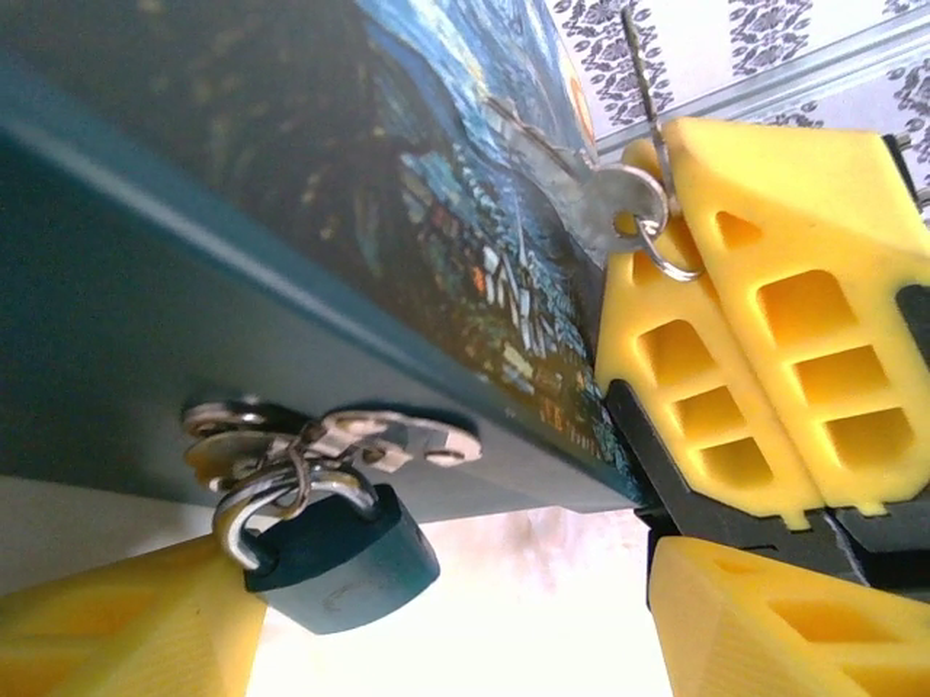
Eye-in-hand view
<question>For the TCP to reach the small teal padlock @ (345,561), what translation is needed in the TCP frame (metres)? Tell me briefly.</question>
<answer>0.014 m left, 0.017 m up and 0.017 m back in the gripper frame.</answer>
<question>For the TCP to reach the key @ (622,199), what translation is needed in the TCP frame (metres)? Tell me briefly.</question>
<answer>0.023 m right, 0.056 m up and 0.014 m forward in the gripper frame.</answer>
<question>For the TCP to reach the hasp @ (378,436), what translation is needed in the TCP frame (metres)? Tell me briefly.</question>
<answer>0.009 m left, 0.039 m up and 0.020 m back in the gripper frame.</answer>
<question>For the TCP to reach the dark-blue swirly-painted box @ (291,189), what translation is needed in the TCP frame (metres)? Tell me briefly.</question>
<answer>0.011 m left, 0.065 m up and 0.033 m back in the gripper frame.</answer>
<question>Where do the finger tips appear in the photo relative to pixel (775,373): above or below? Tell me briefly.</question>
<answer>The finger tips appear below pixel (775,373) in the photo.</answer>
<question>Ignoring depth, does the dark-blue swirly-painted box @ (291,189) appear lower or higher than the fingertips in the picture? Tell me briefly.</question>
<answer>In the picture, the dark-blue swirly-painted box @ (291,189) appears higher than the fingertips.</answer>
